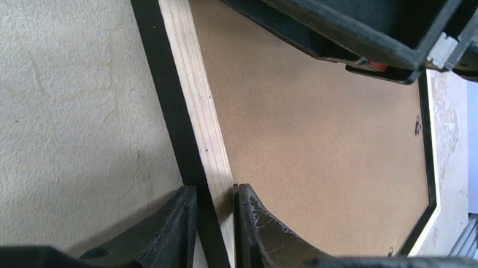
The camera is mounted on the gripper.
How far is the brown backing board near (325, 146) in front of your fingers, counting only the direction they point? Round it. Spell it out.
Seven centimetres
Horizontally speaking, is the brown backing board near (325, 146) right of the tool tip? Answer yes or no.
Yes
